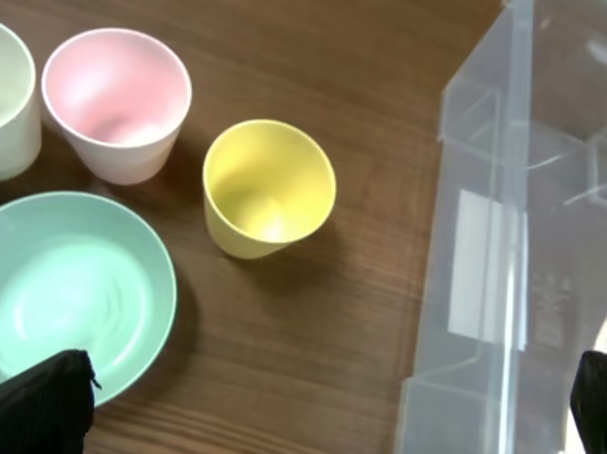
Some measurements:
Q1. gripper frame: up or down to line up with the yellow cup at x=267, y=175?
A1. Down.

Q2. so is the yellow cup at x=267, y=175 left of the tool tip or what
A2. Yep.

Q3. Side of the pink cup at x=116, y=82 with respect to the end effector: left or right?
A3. Left.

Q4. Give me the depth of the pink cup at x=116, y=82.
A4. 32 centimeters.

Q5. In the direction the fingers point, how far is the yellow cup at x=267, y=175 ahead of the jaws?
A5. 25 centimeters.

